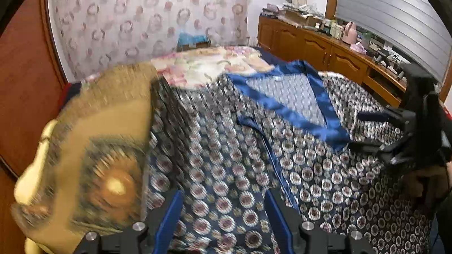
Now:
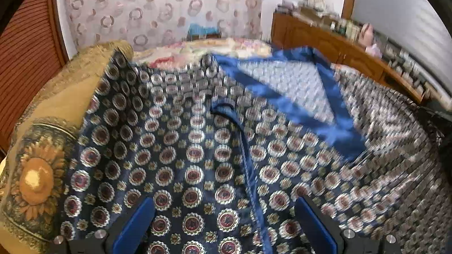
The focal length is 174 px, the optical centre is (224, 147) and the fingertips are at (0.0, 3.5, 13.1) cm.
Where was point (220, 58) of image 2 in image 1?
[233, 77]
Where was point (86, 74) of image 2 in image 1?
[128, 95]
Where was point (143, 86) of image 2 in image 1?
[180, 105]
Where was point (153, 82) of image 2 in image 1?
[182, 101]
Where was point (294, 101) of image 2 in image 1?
[294, 110]
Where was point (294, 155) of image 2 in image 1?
[300, 150]
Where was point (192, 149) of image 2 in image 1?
[233, 152]
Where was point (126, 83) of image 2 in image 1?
[172, 104]
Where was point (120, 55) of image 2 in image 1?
[165, 82]
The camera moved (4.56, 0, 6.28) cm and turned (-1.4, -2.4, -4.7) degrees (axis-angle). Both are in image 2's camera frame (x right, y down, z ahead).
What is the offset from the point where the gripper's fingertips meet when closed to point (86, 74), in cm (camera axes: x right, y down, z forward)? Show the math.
Same point in image 1: (128, 95)
Lens distortion: too large to triangulate
Estimated depth ≈ 14.3 cm
Right of the camera ≈ -16.4 cm
Down from the camera ≈ -8.6 cm
From the fingertips = (right, down, depth) - fingertips = (-16.4, -8.6, 14.3) - (0.0, 3.5, 13.1) = (-16.4, -12.1, 1.2) cm
Between the fingers? no
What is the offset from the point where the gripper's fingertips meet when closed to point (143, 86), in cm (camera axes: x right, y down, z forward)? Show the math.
Same point in image 1: (180, 105)
Lens distortion: too large to triangulate
Estimated depth ≈ 17.4 cm
Right of the camera ≈ -9.2 cm
Down from the camera ≈ -6.9 cm
From the fingertips = (right, down, depth) - fingertips = (-9.2, -6.9, 17.4) - (0.0, 3.5, 13.1) = (-9.2, -10.4, 4.3) cm
Between the fingers? no
